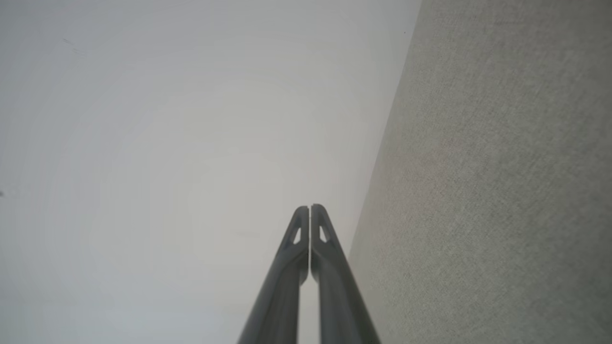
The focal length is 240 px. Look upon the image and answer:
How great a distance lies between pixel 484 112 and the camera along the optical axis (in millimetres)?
182

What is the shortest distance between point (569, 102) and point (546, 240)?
7.8 cm

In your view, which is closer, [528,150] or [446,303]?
[528,150]

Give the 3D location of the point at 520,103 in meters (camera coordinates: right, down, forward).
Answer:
(0.142, -0.044, 0.151)

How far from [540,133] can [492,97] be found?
0.051 metres

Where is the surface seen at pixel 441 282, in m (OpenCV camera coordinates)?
(0.128, 0.106, 0.218)

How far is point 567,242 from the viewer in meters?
0.118

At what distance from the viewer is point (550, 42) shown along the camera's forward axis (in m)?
0.132

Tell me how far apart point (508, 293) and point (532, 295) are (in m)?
0.017

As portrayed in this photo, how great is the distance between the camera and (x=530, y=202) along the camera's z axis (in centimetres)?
14.0

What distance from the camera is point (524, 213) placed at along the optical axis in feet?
0.471

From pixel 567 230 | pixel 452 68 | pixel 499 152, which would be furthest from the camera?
pixel 452 68

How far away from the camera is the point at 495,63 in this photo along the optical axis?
17.4cm

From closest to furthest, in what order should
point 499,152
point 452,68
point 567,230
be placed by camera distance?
point 567,230, point 499,152, point 452,68

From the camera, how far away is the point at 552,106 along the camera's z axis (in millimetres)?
129

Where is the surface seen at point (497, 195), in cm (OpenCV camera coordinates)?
(13.7, 1.8, 16.4)

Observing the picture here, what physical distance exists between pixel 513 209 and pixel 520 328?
7.5cm

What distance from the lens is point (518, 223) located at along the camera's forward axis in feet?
0.484

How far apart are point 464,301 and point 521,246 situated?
74 millimetres

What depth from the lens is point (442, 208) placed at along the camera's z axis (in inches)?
8.91

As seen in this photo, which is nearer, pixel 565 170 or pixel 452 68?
pixel 565 170

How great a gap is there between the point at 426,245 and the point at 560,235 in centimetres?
13.3

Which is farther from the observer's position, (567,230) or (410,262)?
(410,262)
